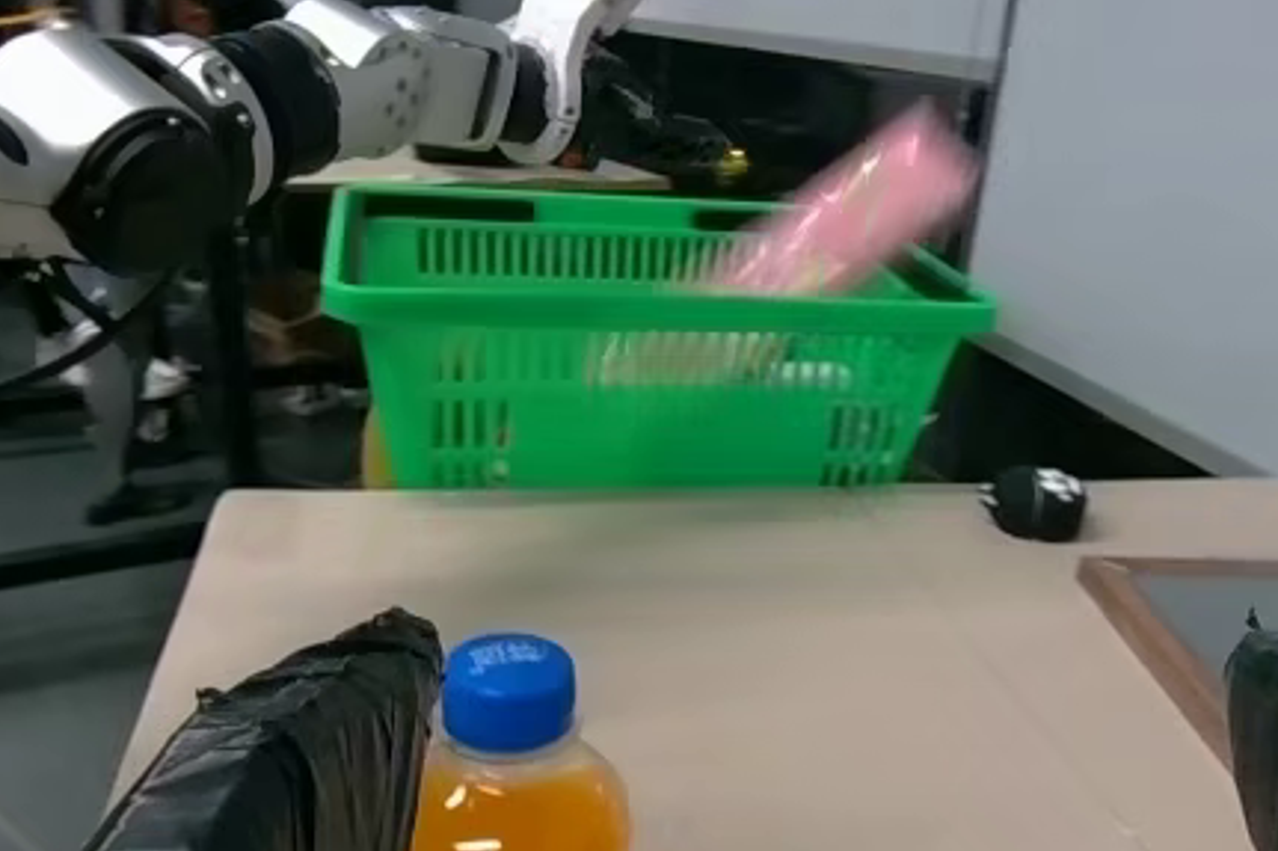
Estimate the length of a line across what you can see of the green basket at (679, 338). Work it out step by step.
True span ≈ 33.4 cm
Edge pixels: (363, 338), (962, 338)
Span in pixels = 962 − 363 = 599 px
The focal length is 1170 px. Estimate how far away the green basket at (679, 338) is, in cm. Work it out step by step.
Depth = focal length × true span ÷ span in pixels = 1170 × 33.4 ÷ 599 = 65.2 cm
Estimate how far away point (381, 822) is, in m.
0.087
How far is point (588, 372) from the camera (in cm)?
62.6
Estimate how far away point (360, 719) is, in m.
0.084
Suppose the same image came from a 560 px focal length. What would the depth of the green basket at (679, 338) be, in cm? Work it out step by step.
Depth = focal length × true span ÷ span in pixels = 560 × 33.4 ÷ 599 = 31.2 cm
